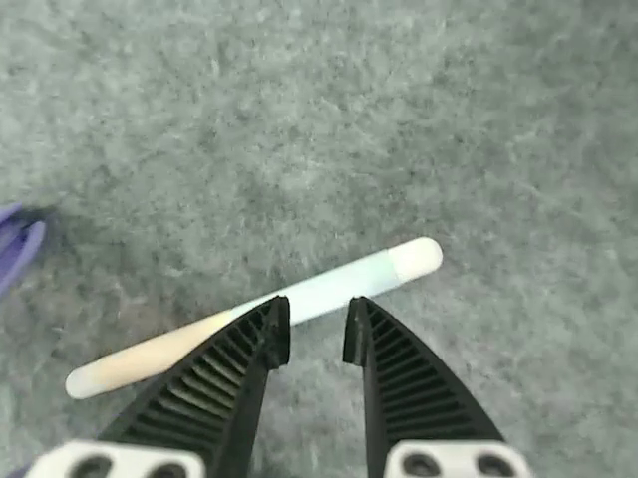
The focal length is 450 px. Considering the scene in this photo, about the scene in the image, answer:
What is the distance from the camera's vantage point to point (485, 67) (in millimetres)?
135

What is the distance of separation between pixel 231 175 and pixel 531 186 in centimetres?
9.5

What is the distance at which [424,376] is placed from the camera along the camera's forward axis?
9.8 cm

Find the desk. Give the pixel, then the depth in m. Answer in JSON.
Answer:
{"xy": [299, 99], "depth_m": 0.145}

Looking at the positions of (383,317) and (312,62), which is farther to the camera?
(312,62)

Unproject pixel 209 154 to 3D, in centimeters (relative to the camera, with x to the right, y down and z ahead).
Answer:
(-4.0, -2.9, 15.2)

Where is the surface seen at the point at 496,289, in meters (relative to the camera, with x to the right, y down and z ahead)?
(0.053, 0.016, 0.141)

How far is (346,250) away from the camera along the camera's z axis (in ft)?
0.48

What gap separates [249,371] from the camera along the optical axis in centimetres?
10.1

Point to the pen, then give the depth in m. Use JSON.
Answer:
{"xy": [400, 267], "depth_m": 0.143}

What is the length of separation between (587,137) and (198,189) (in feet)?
0.40

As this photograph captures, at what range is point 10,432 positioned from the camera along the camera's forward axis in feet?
0.58

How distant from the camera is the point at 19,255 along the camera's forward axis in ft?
0.54

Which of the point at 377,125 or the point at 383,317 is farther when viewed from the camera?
the point at 377,125

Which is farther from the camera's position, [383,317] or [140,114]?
[140,114]

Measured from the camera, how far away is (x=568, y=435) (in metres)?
0.14

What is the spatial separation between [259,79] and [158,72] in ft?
0.12

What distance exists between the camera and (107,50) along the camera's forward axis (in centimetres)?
15.3
